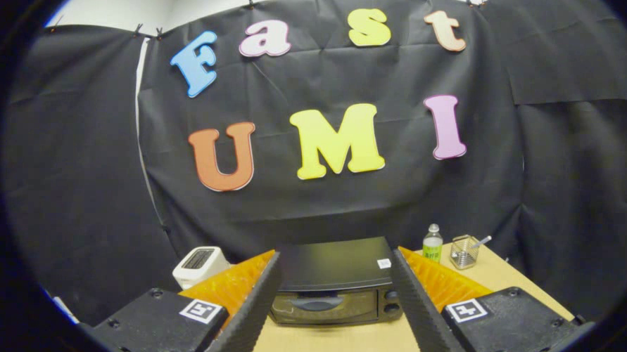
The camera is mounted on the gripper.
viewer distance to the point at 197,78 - 892 mm.
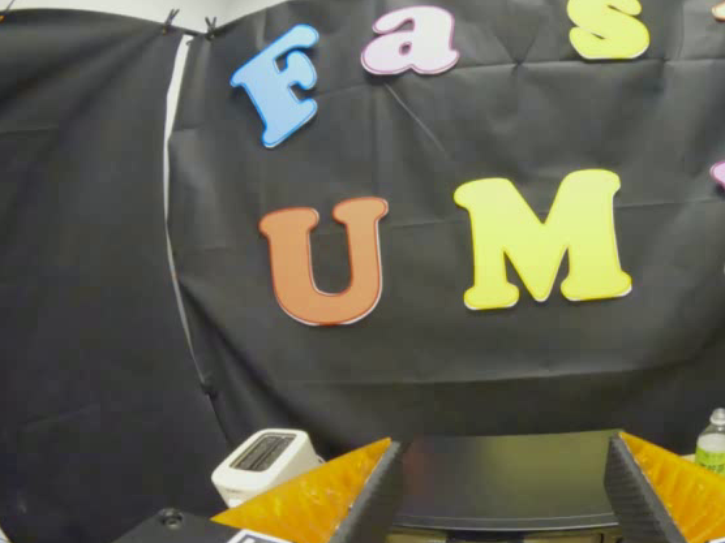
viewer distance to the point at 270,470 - 599 mm.
